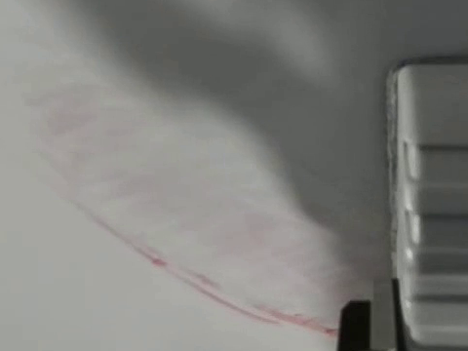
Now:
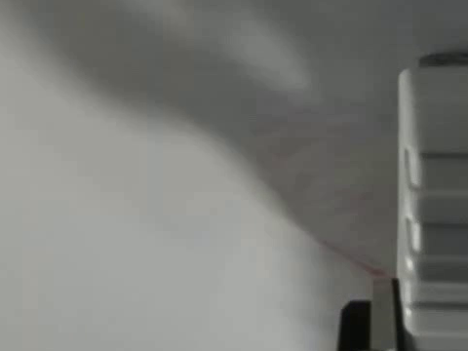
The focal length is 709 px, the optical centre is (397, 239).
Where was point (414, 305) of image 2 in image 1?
moved
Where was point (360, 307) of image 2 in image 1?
on the gripper
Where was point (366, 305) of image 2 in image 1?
on the gripper
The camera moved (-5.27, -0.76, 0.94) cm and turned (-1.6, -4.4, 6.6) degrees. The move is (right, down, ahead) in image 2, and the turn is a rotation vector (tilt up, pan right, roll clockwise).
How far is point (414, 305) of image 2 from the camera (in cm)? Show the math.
In image 1: it moved, so can't triangulate
Depth ≈ 13.8 cm
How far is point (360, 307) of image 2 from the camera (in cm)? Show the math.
In image 1: it moves with the camera, so can't triangulate
Depth ≈ 15.5 cm
